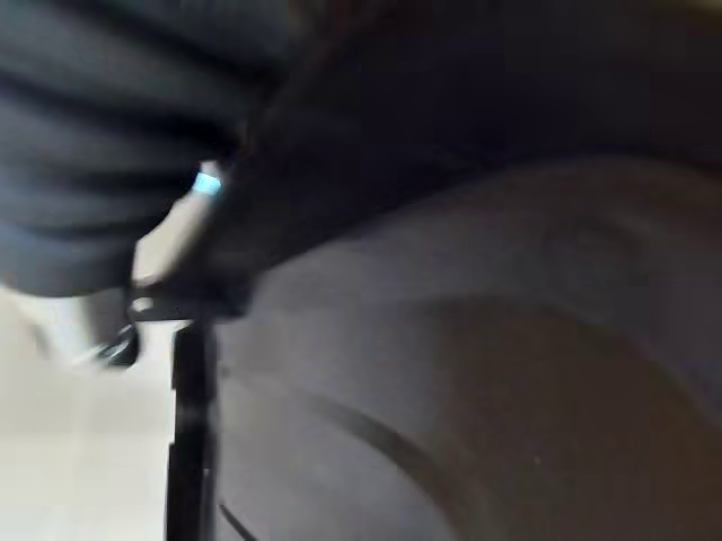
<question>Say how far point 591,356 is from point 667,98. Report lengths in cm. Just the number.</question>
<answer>6</answer>
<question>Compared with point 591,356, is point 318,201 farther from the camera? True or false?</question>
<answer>True.</answer>
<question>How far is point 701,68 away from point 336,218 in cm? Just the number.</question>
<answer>11</answer>
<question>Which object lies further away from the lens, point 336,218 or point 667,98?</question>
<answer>point 336,218</answer>
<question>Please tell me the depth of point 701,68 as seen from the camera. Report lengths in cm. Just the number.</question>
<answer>9</answer>
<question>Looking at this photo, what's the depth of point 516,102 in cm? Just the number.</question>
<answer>9</answer>
